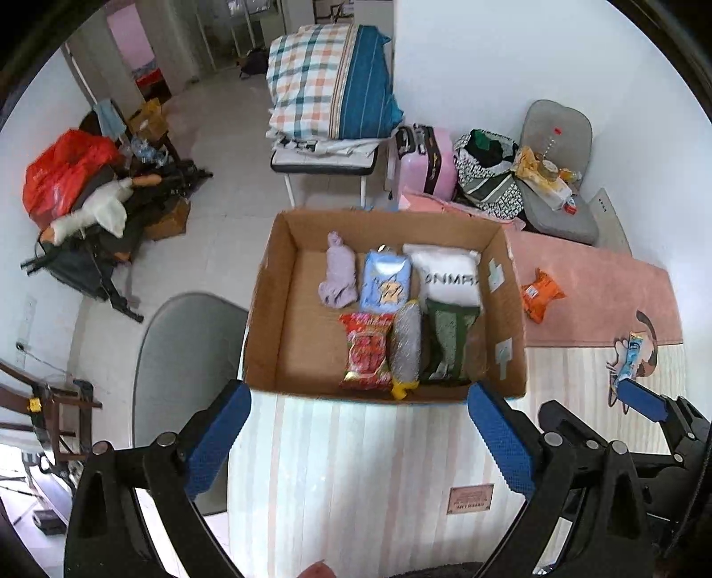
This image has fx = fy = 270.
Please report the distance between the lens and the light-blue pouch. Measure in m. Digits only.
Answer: 0.43
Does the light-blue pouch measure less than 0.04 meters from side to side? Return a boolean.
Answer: False
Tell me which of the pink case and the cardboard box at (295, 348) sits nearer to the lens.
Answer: cardboard box
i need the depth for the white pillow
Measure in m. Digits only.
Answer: 0.38
